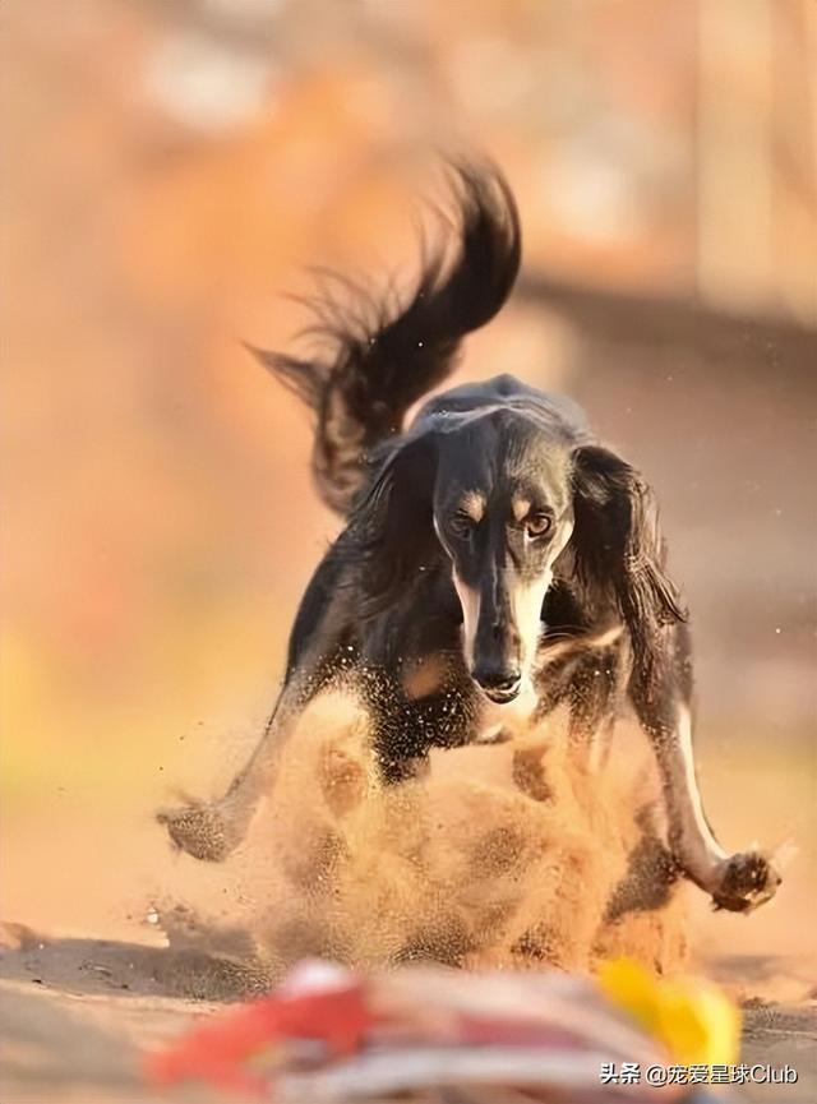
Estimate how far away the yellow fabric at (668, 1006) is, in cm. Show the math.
Edge pixels: (595, 980), (741, 1022)
Actual size ≈ 12.1 cm
Size in pixels = √((741 − 595)² + (1022 − 980)²) = 152 px
Focal length ≈ 11340 px
Depth = focal length × actual size / size in pixels = 11340 × 12.1 / 152 = 902.7 cm
